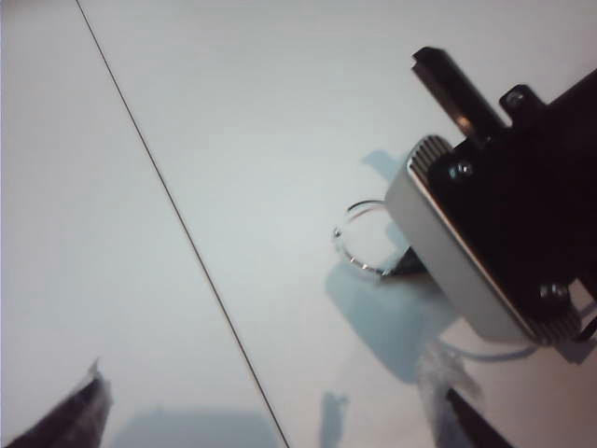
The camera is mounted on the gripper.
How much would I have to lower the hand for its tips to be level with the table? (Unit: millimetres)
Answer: I'd estimate 147 mm.
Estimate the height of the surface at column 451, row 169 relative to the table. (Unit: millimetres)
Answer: It's 141 mm up.
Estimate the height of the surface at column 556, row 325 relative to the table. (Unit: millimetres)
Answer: It's 126 mm up.
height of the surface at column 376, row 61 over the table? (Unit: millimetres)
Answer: Its height is 0 mm.
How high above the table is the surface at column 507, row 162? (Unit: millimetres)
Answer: Its height is 137 mm.
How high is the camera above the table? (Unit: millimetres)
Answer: It's 248 mm up.
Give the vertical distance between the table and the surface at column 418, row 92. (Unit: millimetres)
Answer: Its height is 0 mm.
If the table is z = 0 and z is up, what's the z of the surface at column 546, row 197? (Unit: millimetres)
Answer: It's 133 mm up.
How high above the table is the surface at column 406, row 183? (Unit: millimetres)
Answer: It's 141 mm up.
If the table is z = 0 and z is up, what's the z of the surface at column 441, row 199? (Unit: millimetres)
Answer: It's 141 mm up.
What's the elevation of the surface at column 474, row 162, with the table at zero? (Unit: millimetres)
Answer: It's 140 mm up.
